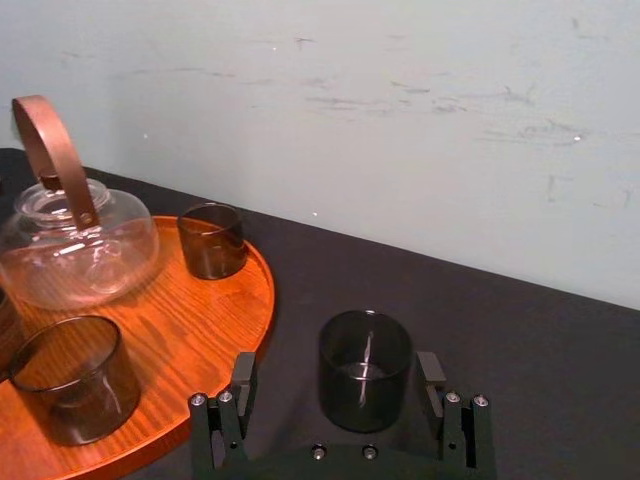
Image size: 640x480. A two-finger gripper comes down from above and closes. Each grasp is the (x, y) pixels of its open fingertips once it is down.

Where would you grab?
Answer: [[171, 247], [252, 235]]

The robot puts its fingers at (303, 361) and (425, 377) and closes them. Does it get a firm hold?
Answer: Yes

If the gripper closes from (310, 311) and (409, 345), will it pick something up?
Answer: No

